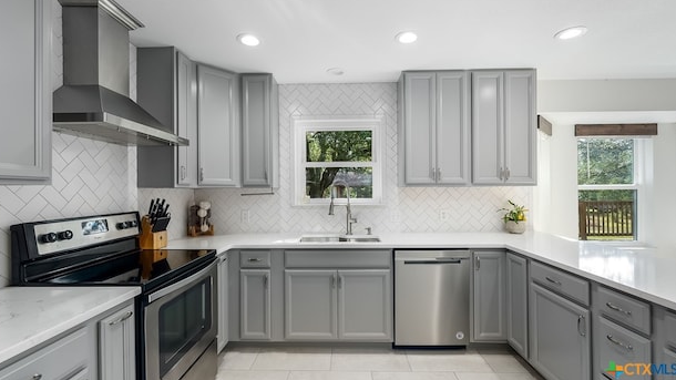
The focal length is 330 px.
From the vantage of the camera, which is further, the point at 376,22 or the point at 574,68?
the point at 574,68

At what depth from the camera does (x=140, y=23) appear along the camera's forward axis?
2.11 metres

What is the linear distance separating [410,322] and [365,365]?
48 centimetres

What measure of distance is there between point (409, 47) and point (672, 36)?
5.83 ft

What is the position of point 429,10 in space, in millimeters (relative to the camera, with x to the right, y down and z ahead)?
(539, -1058, 1964)

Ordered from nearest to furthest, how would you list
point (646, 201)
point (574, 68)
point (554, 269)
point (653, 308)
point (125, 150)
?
point (653, 308)
point (554, 269)
point (125, 150)
point (574, 68)
point (646, 201)

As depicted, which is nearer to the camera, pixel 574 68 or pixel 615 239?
pixel 574 68

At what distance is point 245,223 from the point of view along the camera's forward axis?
3.36 metres

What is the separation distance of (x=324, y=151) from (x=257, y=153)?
2.38 ft

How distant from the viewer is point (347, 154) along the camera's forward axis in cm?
346

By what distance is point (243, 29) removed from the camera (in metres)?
2.21

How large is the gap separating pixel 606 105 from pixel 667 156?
1.10 meters

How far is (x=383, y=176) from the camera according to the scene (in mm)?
3376

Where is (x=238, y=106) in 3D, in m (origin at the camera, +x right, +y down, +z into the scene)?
(-0.91, -0.76, 3.03)

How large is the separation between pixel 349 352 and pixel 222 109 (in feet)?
7.65

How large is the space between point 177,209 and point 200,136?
0.76m

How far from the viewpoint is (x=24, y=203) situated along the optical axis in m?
1.66

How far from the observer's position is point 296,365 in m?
2.54

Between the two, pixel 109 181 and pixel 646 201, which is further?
pixel 646 201

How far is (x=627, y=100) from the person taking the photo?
3.16 metres

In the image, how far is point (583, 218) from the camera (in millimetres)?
3637

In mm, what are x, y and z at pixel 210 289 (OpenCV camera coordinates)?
(-872, 680, 2258)

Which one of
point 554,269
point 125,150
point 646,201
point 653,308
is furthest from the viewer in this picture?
point 646,201
